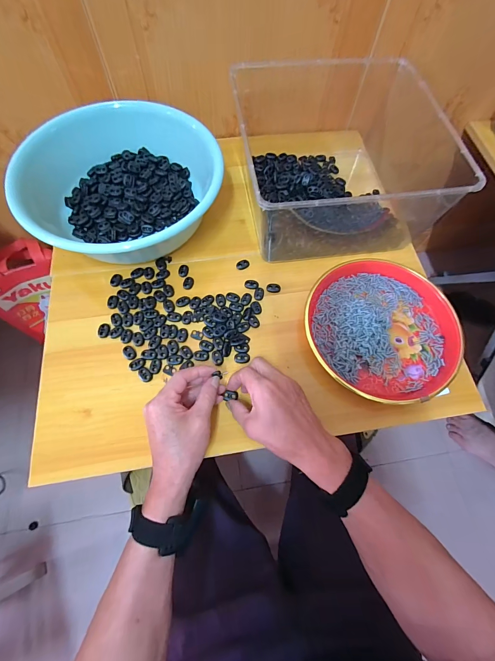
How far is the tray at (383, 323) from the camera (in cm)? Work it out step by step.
Edges: (305, 333), (463, 333)
Actual size ≈ 23.8 cm
Apparent size = 463 - 305 = 158 px
Focal length ≈ 300 px
Distance from the camera = focal length * actual size / apparent size = 300 * 23.8 / 158 = 45.2 cm
